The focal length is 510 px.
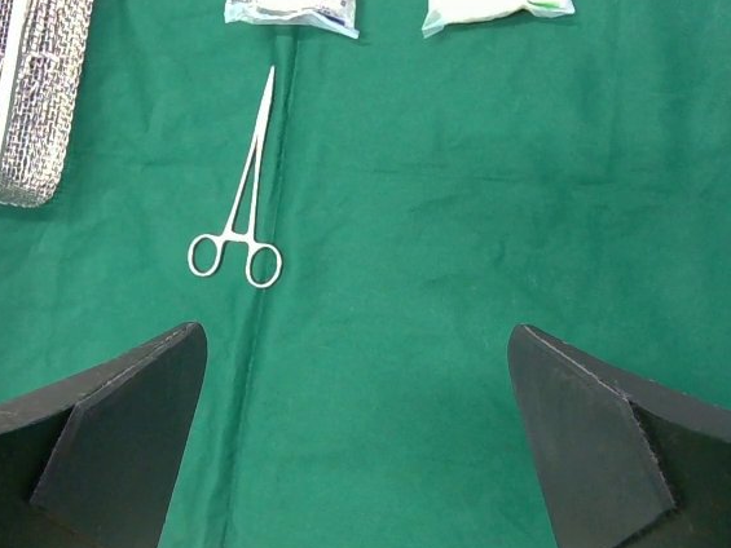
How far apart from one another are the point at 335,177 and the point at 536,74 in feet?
0.480

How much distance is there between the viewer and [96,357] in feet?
1.275

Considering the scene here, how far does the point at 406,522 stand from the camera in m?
0.328

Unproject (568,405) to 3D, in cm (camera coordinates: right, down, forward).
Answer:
(4.2, 2.7, 10.6)

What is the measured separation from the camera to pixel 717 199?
11.66 inches

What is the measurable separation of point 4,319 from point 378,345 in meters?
0.314

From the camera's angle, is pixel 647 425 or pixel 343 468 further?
pixel 343 468

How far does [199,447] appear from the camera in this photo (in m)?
0.361

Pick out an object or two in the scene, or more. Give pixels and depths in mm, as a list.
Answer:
- loose clamp [246, 188]: 366 mm

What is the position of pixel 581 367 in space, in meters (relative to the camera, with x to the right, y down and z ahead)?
(0.044, 0.019, 0.104)

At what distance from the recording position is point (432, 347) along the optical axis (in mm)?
330

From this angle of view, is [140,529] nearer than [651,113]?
Yes

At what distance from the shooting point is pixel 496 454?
1.043ft

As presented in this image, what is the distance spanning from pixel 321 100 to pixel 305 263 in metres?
0.116

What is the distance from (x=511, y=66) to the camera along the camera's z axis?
1.073ft

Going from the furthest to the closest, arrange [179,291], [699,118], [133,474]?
[179,291] > [699,118] > [133,474]

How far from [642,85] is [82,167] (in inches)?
16.06

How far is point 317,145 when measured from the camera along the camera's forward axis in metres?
0.355
